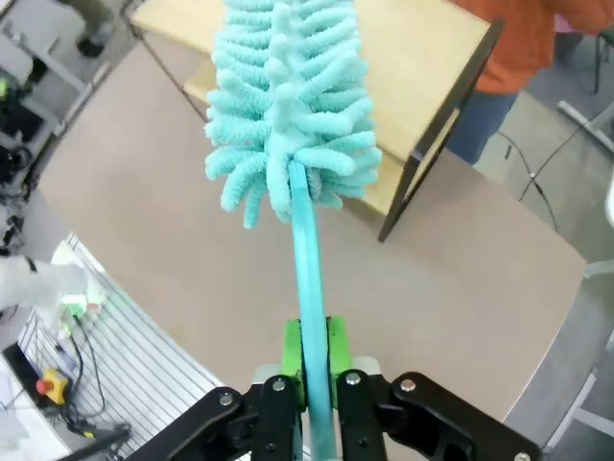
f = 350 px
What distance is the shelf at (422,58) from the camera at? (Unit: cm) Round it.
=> About 28 cm
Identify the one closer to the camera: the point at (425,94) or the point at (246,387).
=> The point at (425,94)
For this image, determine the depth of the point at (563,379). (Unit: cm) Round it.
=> About 119 cm
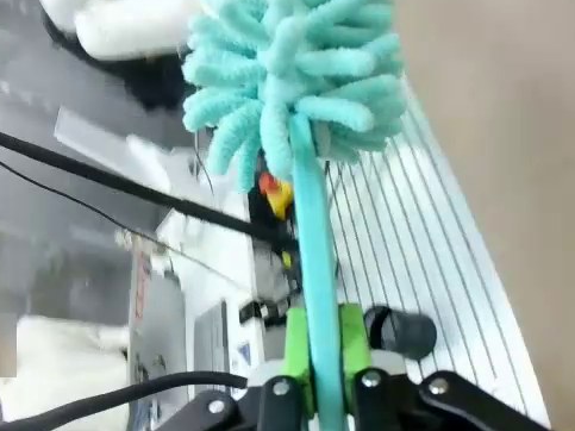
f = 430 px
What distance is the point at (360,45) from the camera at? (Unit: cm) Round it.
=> About 12 cm
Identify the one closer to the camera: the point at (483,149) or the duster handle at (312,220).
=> The duster handle at (312,220)
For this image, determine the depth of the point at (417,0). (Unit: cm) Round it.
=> About 67 cm
